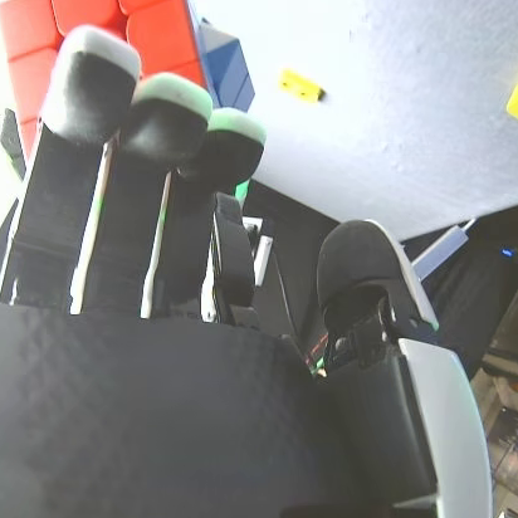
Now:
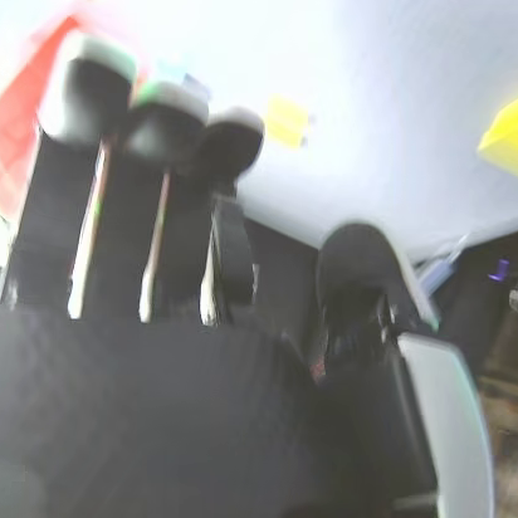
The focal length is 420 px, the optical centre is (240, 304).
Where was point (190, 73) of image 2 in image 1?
[209, 19]
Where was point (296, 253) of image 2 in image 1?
[305, 221]
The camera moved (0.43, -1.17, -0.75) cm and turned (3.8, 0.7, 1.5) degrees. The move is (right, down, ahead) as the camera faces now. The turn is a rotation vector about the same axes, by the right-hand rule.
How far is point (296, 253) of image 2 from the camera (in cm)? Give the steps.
Same point in image 1: (305, 221)
Lens distortion: small
Without the rotation = (305, 221) rotated by (-3.8, -0.7, -1.5) degrees = (297, 248)
Parallax in y = 248 - 253 = -5 px, too small to triangulate
Depth ≈ 111.6 cm
